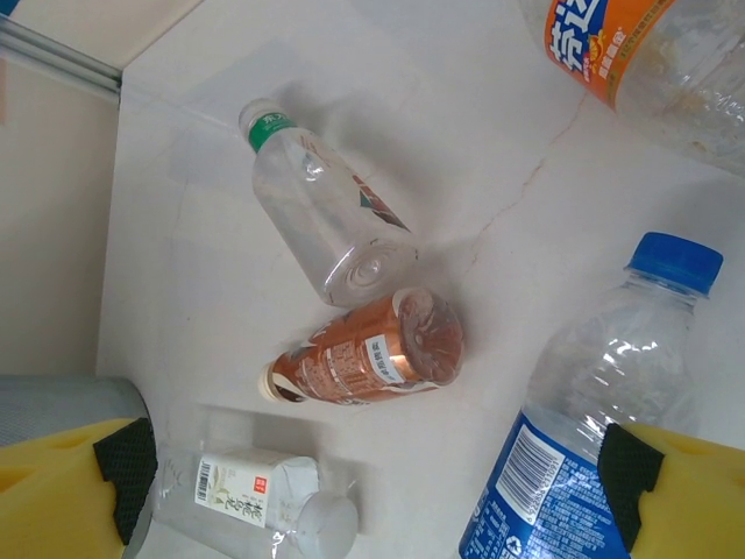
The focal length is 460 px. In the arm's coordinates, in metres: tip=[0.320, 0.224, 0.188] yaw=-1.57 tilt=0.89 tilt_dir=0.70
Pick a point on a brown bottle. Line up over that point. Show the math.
Brown bottle: at (367, 351)
Going straight down, the gripper lands at: (566, 401)
Gap right in the image ≈ -0.092 m
Gap up in the image ≈ 0.022 m
Image right, in the arm's axes = (cos(yaw), sin(yaw)) = (cos(-1.57), sin(-1.57)) = (0.001, -1.000)
Image up, in the arm's axes = (-sin(yaw), cos(yaw)) = (1.000, 0.001)
Move = gap right × image right + gap up × image up = -0.092 × (0.001, -1.000) + 0.022 × (1.000, 0.001) = (0.022, 0.092) m
New position = tip + move = (0.320, 0.224) + (0.022, 0.092) = (0.342, 0.316) m
Distance to move = √(0.022² + 0.092²) = 0.095 m
Lined up already (within 0.02 m)? 0.095 ≥ 0.02, so no
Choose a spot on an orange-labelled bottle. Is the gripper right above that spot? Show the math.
Orange-labelled bottle: at (652, 59)
Going straight down, the gripper lands at: (566, 401)
Gap right in the image ≈ 0.046 m
Gap up in the image ≈ 0.129 m
Image right, in the arm's axes = (cos(yaw), sin(yaw)) = (cos(-1.57), sin(-1.57)) = (0.001, -1.000)
Image up, in the arm's axes = (-sin(yaw), cos(yaw)) = (1.000, 0.001)
Move = gap right × image right + gap up × image up = 0.046 × (0.001, -1.000) + 0.129 × (1.000, 0.001) = (0.129, -0.046) m
New position = tip + move = (0.320, 0.224) + (0.129, -0.046) = (0.449, 0.178) m
Distance to move = √(0.129² + (-0.046)²) = 0.137 m
Lined up (within 0.02 m)? 0.137 ≥ 0.02, so no
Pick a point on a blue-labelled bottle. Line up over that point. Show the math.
Blue-labelled bottle: at (582, 467)
Going straight down, the gripper lands at: (566, 401)
Gap right in the image ≈ 0.007 m
Gap up in the image ≈ -0.024 m
Image right, in the arm's axes = (cos(yaw), sin(yaw)) = (cos(-1.57), sin(-1.57)) = (0.001, -1.000)
Image up, in the arm's axes = (-sin(yaw), cos(yaw)) = (1.000, 0.001)
Move = gap right × image right + gap up × image up = 0.007 × (0.001, -1.000) + (-0.024) × (1.000, 0.001) = (-0.024, -0.007) m
New position = tip + move = (0.320, 0.224) + (-0.024, -0.007) = (0.296, 0.217) m
Distance to move = √((-0.024)² + (-0.007)²) = 0.025 m
Lined up already (within 0.02 m)? 0.025 ≥ 0.02, so no
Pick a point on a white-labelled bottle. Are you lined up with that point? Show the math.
White-labelled bottle: at (257, 495)
Going straight down, the gripper lands at: (566, 401)
Gap right in the image ≈ -0.200 m
Gap up in the image ≈ -0.073 m
Image right, in the arm's axes = (cos(yaw), sin(yaw)) = (cos(-1.57), sin(-1.57)) = (0.001, -1.000)
Image up, in the arm's axes = (-sin(yaw), cos(yaw)) = (1.000, 0.001)
Move = gap right × image right + gap up × image up = -0.200 × (0.001, -1.000) + (-0.073) × (1.000, 0.001) = (-0.073, 0.200) m
New position = tip + move = (0.320, 0.224) + (-0.073, 0.200) = (0.247, 0.424) m
Distance to move = √((-0.073)² + 0.200²) = 0.213 m
Lined up (within 0.02 m)? 0.213 ≥ 0.02, so no
